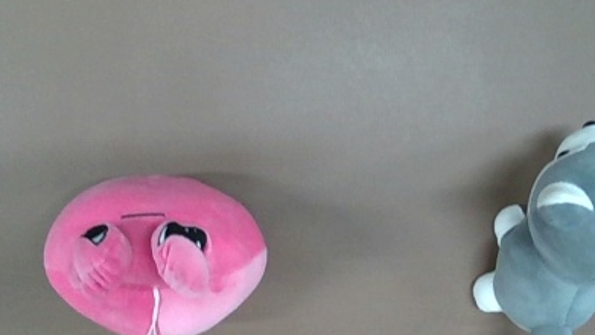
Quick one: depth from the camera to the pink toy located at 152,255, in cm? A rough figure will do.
Looks like 45 cm.
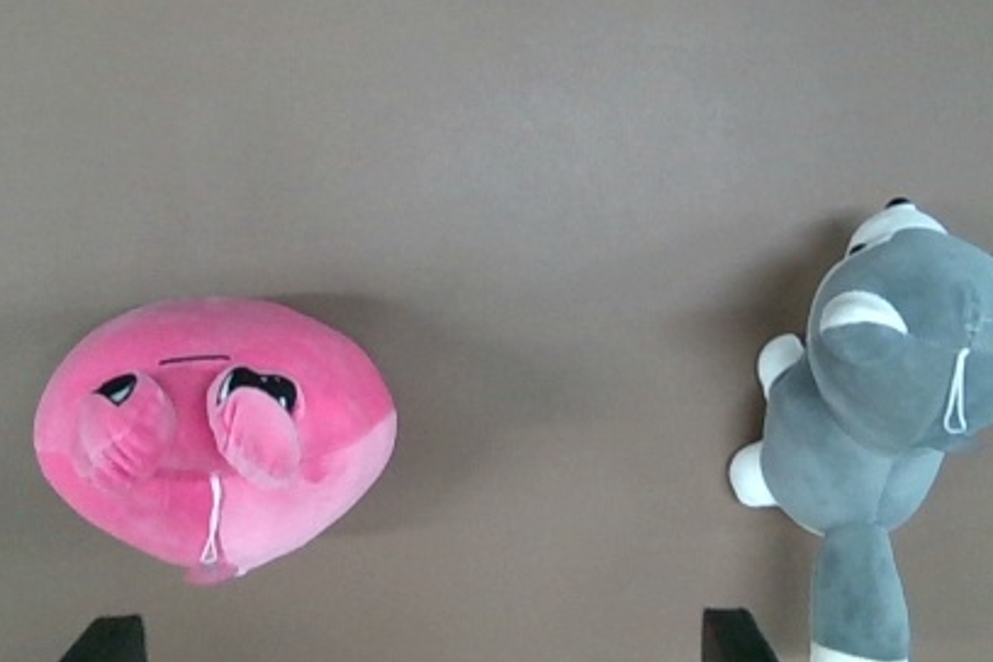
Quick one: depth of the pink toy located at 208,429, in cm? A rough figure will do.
Looks like 44 cm.
